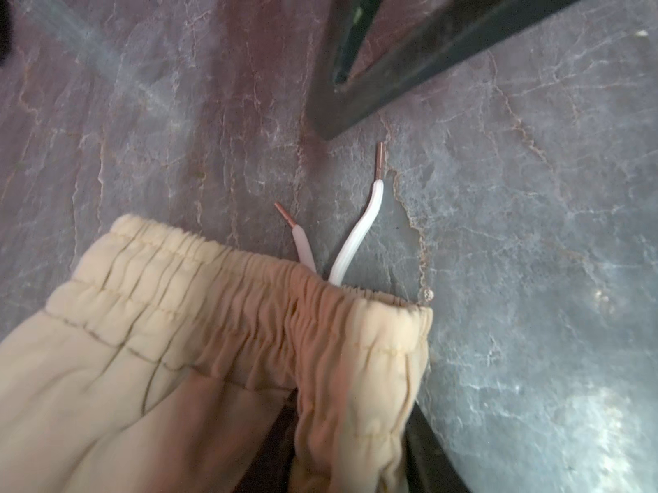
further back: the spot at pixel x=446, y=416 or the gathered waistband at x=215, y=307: The gathered waistband at x=215, y=307
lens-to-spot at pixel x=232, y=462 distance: 11 centimetres
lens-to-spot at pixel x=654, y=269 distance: 9 centimetres
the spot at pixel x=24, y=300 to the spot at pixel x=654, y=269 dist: 32 centimetres
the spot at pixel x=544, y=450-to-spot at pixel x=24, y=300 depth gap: 10 centimetres
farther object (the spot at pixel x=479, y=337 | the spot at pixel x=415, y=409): The spot at pixel x=479, y=337
